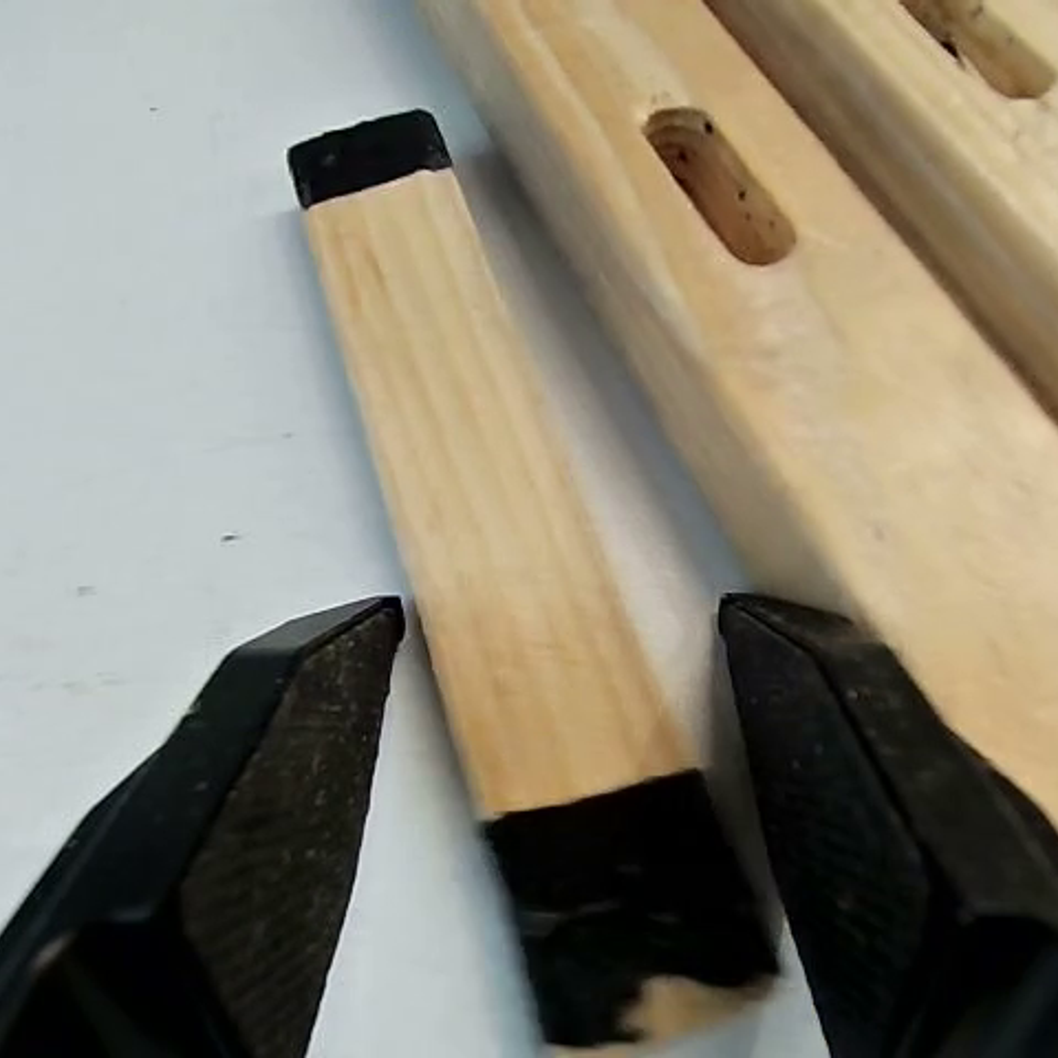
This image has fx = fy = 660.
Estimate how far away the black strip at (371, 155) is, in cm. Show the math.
Physical size: about 2.8 cm
Edges: (294, 177), (442, 135)
Size in pixels = sqrt((442 - 294)^2 + (177 - 135)^2) = 154 px
Distance from the camera = focal length * physical size / size in pixels = 660 * 2.8 / 154 = 12.0 cm
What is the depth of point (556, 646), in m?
0.086
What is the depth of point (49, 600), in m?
0.102
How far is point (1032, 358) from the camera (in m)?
0.094
